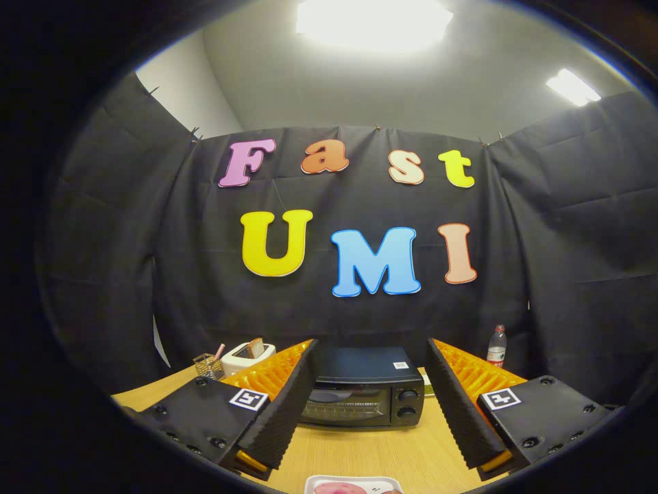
How far is pixel column 304, row 143 from me, looking through this camera (mm)? Roughly is fine.
roughly 1084 millimetres
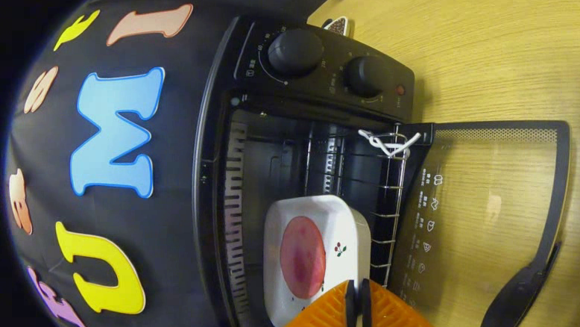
How far is pixel column 177, row 79 from me, looking through this camera (mm)? Roughly is fine.
roughly 574 millimetres
